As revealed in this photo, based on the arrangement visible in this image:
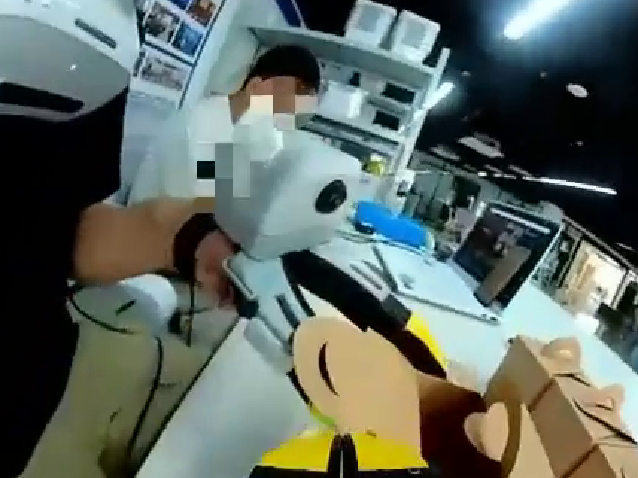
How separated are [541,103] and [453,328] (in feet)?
12.449

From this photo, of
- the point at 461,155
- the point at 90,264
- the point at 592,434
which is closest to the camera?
the point at 592,434

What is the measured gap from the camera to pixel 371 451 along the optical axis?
0.280 feet

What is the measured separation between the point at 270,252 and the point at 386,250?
69.5cm

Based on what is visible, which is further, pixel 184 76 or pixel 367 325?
pixel 184 76

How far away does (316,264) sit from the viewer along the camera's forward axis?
212 millimetres

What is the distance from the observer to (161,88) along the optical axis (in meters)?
1.567

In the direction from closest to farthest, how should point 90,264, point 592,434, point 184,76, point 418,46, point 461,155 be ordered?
point 592,434 → point 90,264 → point 184,76 → point 418,46 → point 461,155

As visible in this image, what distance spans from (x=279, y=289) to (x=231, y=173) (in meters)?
0.071

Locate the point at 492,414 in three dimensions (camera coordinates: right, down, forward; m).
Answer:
(0.108, 0.106, 0.150)

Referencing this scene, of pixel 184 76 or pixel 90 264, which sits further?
pixel 184 76

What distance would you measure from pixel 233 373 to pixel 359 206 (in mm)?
963

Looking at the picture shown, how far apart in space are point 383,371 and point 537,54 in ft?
10.826

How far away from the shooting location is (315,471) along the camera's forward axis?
72 mm

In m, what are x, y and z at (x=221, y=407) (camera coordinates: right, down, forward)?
(-0.078, 0.126, 0.208)

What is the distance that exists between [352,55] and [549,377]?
2.510 meters

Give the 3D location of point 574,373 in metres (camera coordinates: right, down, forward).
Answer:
(0.283, 0.137, 0.237)

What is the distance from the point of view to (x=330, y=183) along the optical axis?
173 mm

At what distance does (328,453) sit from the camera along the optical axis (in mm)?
84

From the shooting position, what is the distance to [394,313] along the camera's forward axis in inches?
7.96

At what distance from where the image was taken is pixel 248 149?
0.163 meters

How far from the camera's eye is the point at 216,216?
19.1 cm

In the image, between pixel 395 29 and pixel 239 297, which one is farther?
pixel 395 29
